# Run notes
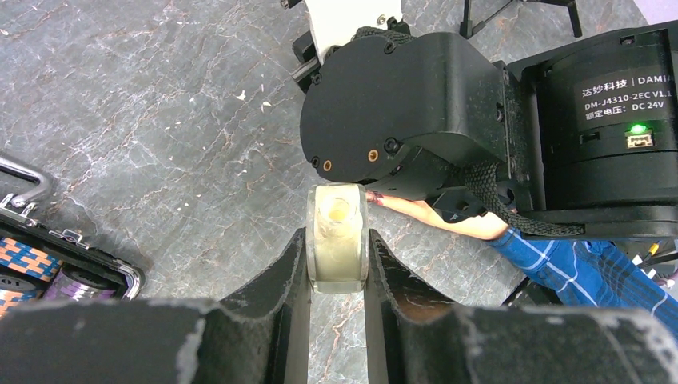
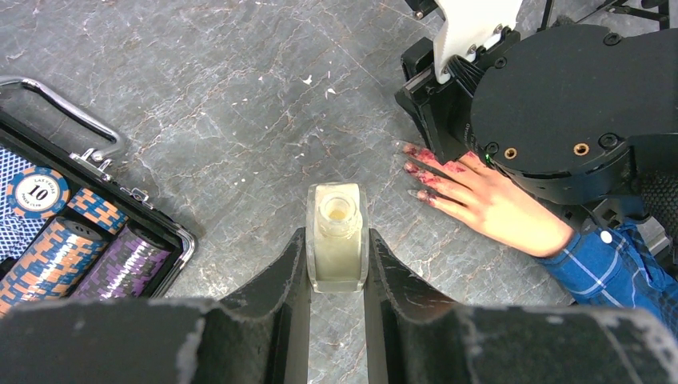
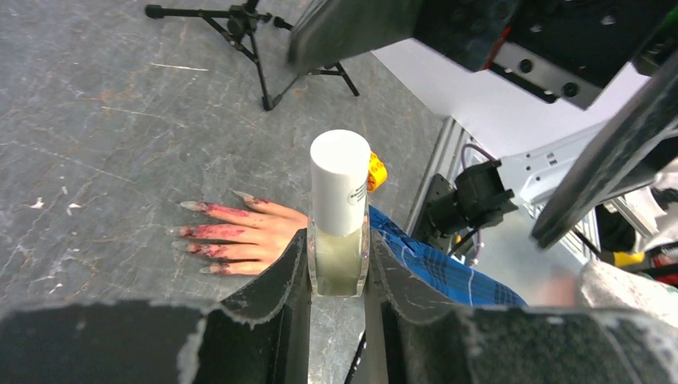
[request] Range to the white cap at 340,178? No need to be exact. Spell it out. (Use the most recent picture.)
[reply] Nine centimetres
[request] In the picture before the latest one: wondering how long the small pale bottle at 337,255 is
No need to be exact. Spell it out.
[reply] Four centimetres
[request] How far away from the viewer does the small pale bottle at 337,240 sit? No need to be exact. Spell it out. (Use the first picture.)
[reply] Twelve centimetres
